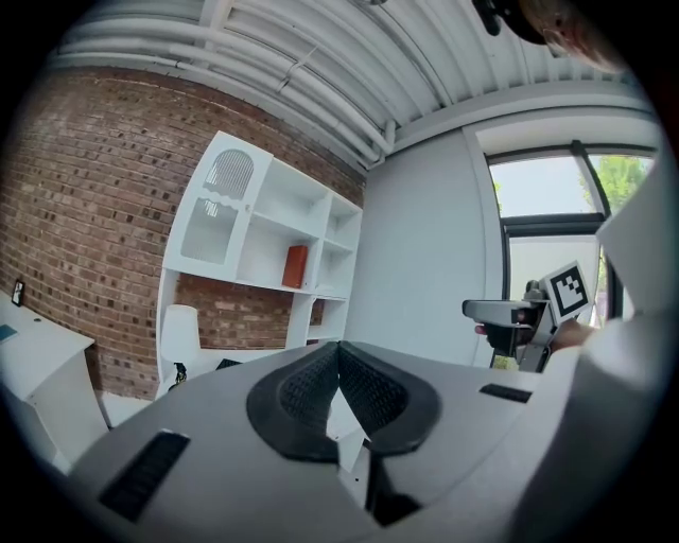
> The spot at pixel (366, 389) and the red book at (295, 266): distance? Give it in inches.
34.9 inches
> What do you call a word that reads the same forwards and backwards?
A word that reads the same in both directions is called a palindrome.
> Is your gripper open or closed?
Your gripper looks closed, with its two black fingers meeting at the tips.
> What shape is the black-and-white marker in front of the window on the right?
Roughly square
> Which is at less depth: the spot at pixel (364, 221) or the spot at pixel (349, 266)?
the spot at pixel (349, 266)
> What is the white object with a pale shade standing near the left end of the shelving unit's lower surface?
It looks like a table lamp.
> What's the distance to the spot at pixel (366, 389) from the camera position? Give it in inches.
3.0 inches
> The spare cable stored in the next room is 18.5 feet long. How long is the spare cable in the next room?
18.5 feet
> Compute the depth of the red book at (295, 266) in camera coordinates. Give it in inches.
36.1 inches
